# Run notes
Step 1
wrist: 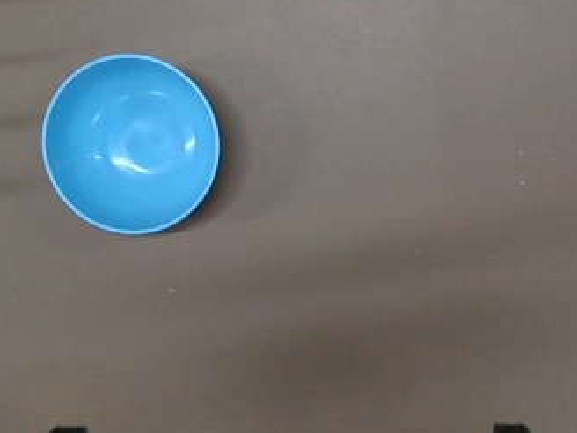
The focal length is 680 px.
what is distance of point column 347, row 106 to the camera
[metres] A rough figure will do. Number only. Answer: 0.55
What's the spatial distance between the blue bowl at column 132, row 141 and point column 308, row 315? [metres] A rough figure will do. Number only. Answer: 0.20
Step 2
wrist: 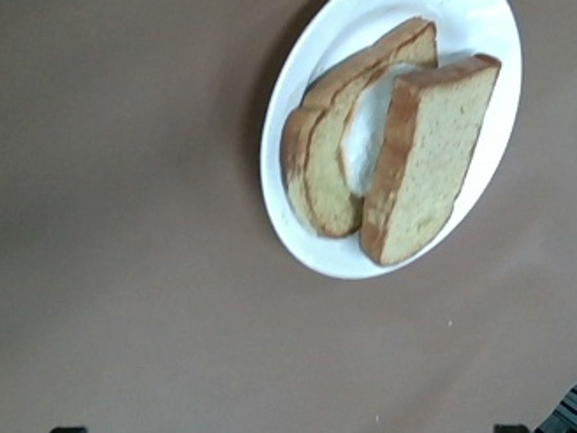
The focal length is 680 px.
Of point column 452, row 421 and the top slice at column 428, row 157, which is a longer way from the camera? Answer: point column 452, row 421
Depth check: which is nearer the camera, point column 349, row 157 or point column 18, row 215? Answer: point column 18, row 215
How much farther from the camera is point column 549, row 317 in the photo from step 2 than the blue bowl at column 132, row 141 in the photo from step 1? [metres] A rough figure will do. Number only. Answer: 0.18
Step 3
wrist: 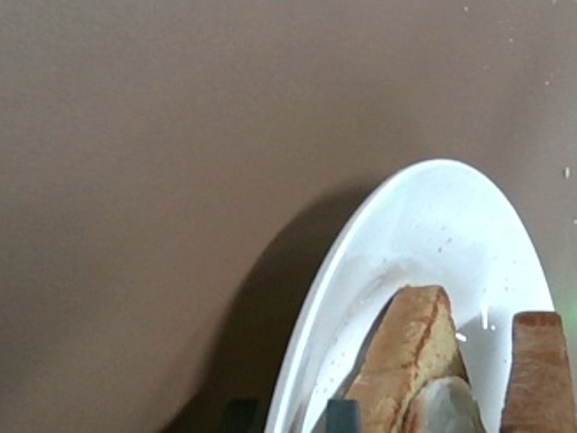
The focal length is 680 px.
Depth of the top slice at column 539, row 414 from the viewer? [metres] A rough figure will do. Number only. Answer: 0.18
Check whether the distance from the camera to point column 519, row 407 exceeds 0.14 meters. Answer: Yes
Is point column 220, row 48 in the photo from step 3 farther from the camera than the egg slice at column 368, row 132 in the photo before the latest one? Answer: No
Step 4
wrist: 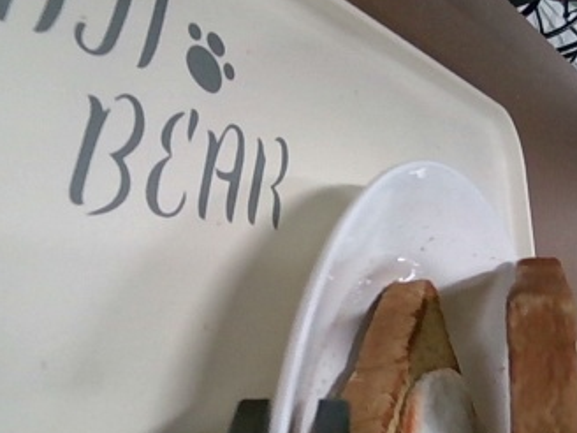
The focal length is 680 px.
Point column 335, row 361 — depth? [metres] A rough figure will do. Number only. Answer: 0.22
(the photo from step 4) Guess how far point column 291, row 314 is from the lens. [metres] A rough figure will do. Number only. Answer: 0.22
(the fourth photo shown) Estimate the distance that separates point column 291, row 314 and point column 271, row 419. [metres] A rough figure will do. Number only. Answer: 0.07
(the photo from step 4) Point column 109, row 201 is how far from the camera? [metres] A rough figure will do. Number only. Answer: 0.17
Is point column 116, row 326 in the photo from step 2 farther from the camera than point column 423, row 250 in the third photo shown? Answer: Yes
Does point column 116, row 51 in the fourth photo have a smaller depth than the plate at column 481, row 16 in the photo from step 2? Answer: Yes
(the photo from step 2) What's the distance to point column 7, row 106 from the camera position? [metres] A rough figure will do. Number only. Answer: 0.34
